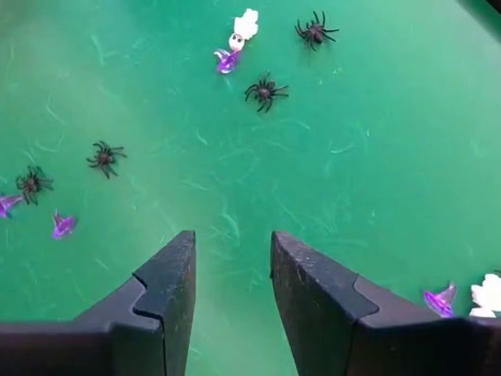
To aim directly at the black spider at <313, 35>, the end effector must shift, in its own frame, up.
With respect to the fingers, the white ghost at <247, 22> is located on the right.
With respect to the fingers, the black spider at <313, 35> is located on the right.
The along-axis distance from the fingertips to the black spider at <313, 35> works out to 21.4 cm.
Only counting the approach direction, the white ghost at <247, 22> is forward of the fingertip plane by 22.3 cm.
